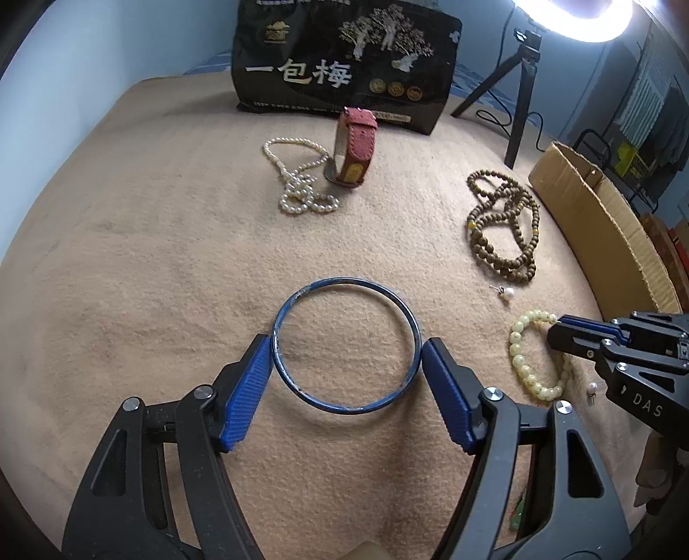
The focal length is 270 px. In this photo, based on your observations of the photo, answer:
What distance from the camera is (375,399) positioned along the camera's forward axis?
11.1 cm

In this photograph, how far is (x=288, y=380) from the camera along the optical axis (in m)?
0.106

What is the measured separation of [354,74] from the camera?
218 millimetres

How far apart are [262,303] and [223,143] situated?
16.6cm

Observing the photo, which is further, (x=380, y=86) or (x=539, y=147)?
(x=539, y=147)

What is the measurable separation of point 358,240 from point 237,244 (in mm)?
73

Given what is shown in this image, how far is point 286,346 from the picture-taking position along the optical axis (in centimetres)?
11.9

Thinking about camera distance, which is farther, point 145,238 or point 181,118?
point 181,118

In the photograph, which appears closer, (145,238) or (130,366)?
(130,366)

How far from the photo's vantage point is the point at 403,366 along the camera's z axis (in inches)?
4.80

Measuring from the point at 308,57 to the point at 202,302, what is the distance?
0.825 ft

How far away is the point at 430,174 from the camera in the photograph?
8.50 inches

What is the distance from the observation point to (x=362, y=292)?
0.463ft

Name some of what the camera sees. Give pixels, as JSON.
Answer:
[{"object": "blue bangle", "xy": [345, 345]}]

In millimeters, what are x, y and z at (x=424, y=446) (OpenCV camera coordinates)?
(37, 81, 101)

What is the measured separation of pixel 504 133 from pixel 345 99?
301 millimetres

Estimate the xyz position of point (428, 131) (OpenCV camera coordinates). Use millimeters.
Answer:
(96, -163, 266)

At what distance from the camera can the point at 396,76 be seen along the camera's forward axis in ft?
0.708
